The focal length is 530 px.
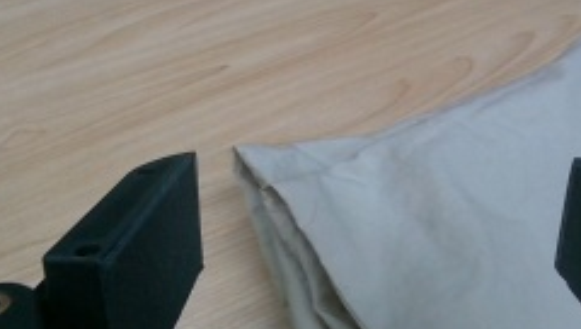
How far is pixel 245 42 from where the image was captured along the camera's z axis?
0.294 metres

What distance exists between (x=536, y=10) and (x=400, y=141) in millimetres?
185

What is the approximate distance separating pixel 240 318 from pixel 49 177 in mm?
107

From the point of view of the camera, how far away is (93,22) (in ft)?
1.020

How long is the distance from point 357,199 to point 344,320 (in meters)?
0.041

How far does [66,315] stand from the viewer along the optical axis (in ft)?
0.226

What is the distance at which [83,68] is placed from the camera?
0.281 metres

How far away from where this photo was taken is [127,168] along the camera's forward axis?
0.233 meters

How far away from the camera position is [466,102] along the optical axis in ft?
0.662

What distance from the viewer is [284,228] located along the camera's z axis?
0.169 meters

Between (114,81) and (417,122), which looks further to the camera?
(114,81)

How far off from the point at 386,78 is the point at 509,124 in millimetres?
89

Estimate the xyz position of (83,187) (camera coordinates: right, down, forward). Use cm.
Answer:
(-8.6, 0.9, 22.6)

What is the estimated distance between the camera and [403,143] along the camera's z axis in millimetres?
187

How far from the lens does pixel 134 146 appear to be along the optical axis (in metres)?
0.241

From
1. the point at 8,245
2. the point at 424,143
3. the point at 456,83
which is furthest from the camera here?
the point at 456,83

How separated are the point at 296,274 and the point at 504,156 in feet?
0.279

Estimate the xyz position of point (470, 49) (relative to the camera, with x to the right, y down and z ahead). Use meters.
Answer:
(0.100, -0.064, 0.284)

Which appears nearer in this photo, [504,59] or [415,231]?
[415,231]

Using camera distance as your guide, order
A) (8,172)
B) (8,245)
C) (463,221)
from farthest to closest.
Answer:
(8,172) > (8,245) > (463,221)

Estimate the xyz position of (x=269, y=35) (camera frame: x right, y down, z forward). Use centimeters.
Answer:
(-1.1, -7.4, 29.8)

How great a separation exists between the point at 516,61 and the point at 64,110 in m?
0.234
